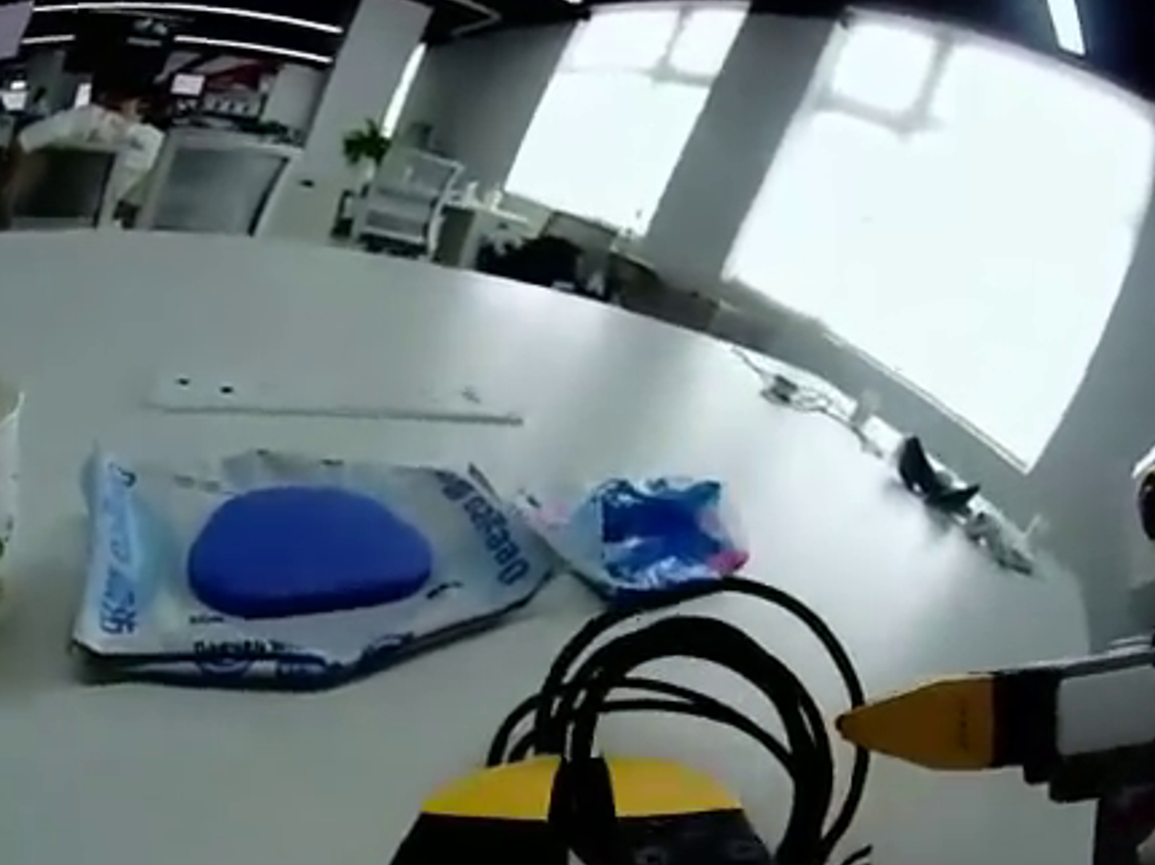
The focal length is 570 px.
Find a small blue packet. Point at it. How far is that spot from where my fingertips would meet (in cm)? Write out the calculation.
Where the fingertips would meet: at (552, 738), depth ≈ 12.4 cm
Small blue packet: at (643, 533), depth ≈ 34.2 cm
Forward = object depth - fingertip depth = 34.2 - 12.4 = 21.8 cm
Right of the fingertips ≈ 5.1 cm
Down from the fingertips ≈ -4.1 cm
Total distance = sqrt(forward^2 + right^2 + down^2) = sqrt(21.8^2 + 5.1^2 + (-4.1)^2) = 22.8 cm
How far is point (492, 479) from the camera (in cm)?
36.4
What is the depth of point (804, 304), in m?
2.305
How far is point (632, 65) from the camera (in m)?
2.935
